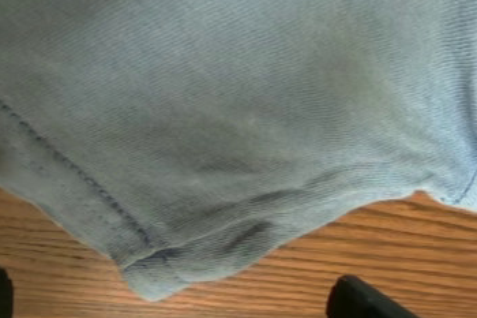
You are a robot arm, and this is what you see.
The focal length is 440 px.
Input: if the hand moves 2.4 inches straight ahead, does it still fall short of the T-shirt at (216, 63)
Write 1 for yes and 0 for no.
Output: 0
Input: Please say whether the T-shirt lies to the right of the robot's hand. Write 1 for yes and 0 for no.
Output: 1
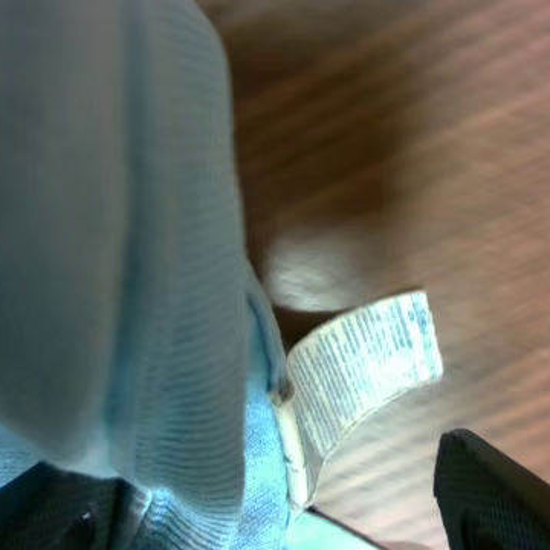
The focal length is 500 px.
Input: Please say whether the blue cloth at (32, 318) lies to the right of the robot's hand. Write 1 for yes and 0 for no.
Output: 0
